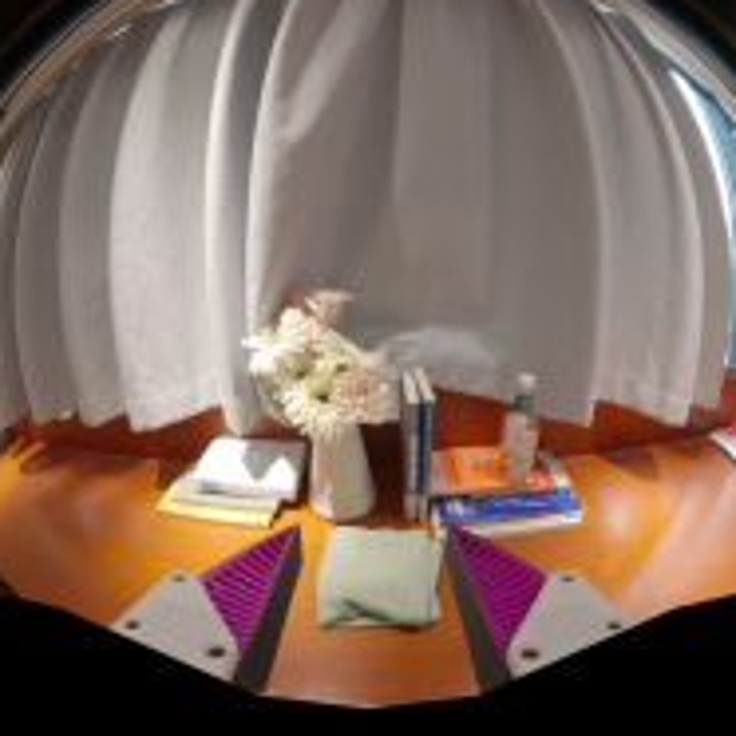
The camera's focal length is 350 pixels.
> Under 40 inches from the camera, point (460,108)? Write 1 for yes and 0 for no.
1
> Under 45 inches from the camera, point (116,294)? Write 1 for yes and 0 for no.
1
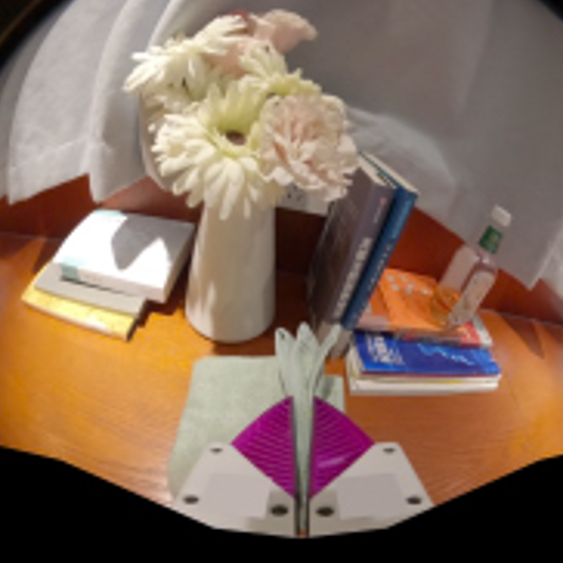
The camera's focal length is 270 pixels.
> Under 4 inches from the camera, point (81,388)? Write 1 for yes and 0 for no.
0
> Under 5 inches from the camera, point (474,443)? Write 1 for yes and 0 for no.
0
